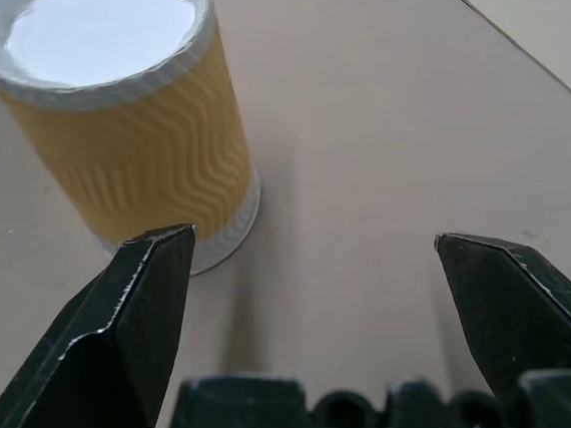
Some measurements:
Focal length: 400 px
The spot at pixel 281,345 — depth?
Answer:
15.0 cm.
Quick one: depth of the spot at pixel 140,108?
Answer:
10.3 cm.
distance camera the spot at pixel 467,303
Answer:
8.8 cm.
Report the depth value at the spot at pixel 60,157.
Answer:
11.2 cm.
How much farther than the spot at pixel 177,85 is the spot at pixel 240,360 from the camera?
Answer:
4.1 cm.
